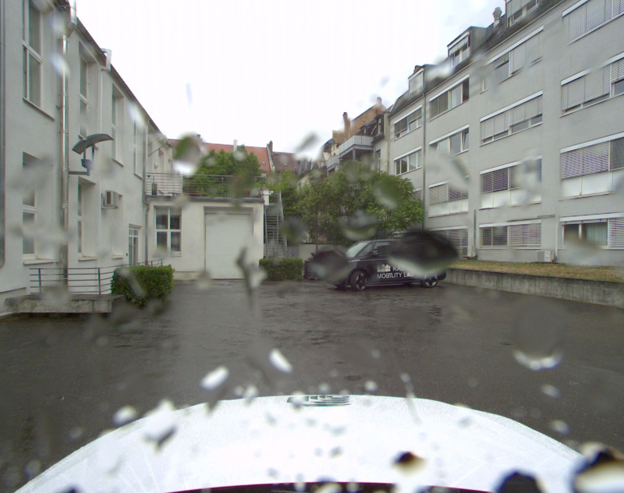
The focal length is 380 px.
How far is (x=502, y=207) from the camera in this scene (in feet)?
67.8

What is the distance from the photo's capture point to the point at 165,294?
31.2 feet

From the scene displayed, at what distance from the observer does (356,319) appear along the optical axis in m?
7.82

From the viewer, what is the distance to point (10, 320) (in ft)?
22.7

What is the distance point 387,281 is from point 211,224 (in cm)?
1002

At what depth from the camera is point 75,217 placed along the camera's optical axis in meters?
11.0

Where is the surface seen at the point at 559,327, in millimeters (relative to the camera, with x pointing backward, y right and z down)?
(-7363, 4806, 1551)

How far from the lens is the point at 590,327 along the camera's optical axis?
722cm

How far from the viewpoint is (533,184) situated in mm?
18919

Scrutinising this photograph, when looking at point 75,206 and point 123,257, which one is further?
point 123,257

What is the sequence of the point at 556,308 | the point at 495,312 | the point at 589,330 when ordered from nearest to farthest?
the point at 589,330, the point at 495,312, the point at 556,308

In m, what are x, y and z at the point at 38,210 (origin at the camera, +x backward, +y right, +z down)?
(-9.69, -6.92, -0.90)

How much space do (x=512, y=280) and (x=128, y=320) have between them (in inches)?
466

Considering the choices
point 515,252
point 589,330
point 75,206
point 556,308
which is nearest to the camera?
point 589,330

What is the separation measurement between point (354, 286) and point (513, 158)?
12411 mm

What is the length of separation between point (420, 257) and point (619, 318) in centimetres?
709

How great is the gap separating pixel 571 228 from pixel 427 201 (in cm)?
1059

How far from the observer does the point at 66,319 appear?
7.32 metres

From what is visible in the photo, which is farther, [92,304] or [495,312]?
[495,312]

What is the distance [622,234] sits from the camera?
14.7 metres

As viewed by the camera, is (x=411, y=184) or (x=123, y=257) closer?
(x=123, y=257)

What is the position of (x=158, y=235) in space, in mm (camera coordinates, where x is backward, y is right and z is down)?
(-21634, -8672, -611)

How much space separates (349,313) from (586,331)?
443cm
